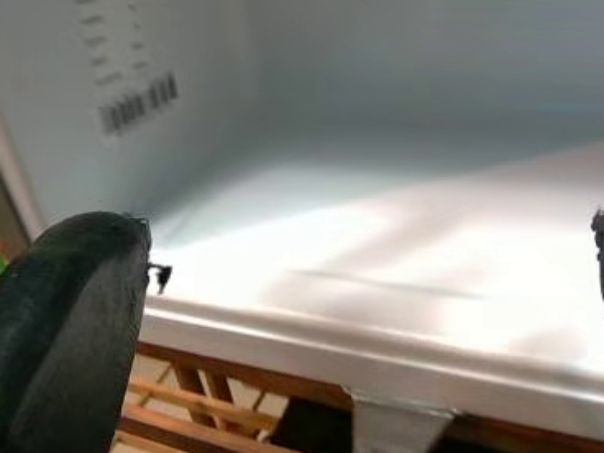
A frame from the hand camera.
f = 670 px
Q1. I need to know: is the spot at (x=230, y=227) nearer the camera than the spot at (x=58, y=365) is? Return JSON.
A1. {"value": false}

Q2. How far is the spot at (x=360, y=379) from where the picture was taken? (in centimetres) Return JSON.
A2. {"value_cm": 27.3}

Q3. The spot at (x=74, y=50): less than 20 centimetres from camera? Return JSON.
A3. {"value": false}

